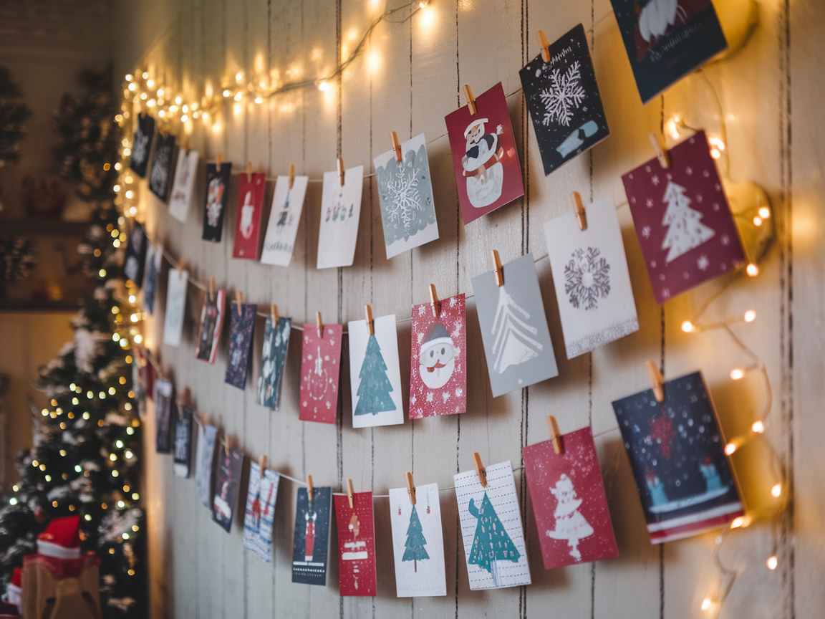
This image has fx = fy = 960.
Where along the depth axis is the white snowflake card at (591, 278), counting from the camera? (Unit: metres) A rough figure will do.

About 1.04 m.

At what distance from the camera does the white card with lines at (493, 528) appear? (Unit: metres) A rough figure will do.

I'd say 1.17 m.

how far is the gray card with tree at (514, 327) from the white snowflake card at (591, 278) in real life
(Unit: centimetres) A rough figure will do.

I get 13 cm.

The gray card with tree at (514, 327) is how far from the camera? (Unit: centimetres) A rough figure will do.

I'd estimate 113 cm.

